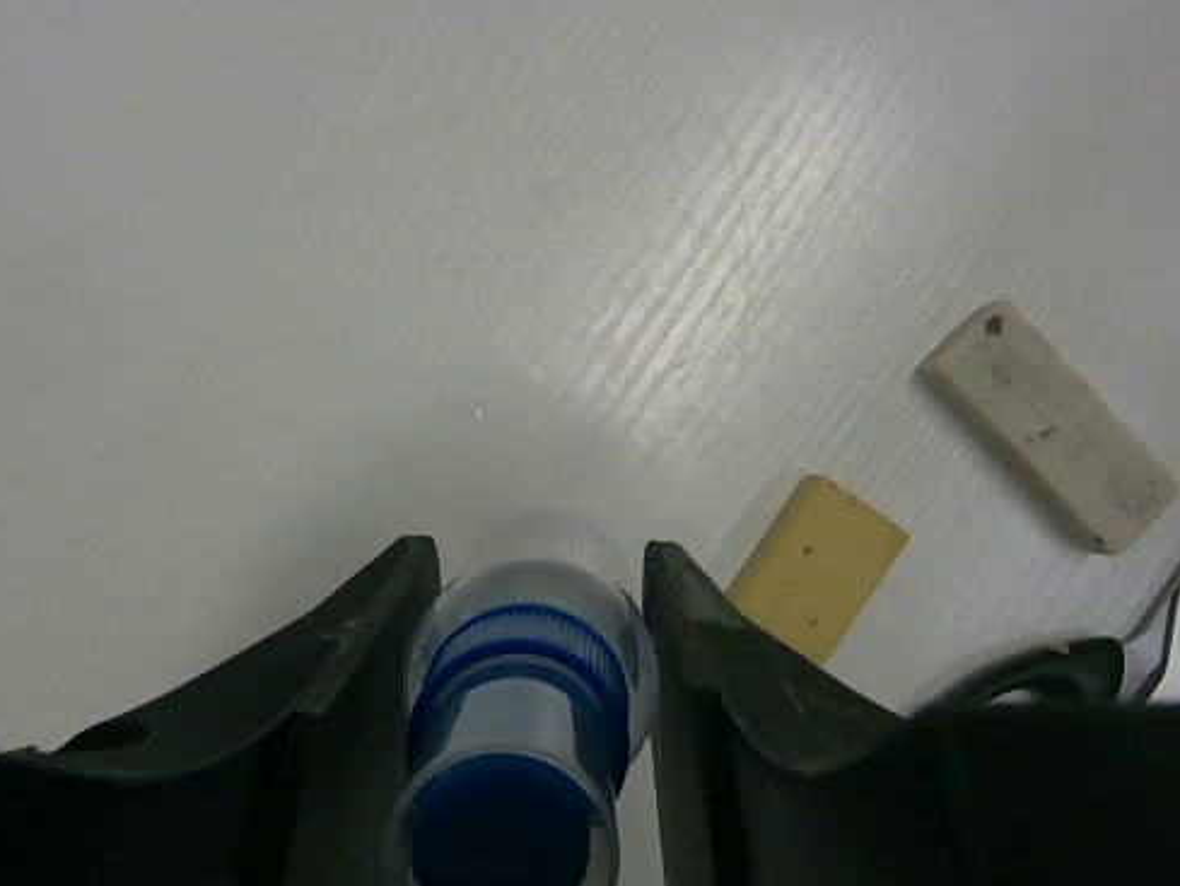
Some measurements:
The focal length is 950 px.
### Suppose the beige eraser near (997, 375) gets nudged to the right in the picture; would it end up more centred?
no

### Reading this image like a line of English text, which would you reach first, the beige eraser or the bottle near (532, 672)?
the bottle

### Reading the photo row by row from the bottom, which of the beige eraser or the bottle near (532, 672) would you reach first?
the bottle

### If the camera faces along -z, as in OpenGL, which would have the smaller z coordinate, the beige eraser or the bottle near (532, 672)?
the beige eraser

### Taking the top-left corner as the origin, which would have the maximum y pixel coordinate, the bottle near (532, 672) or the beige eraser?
the bottle

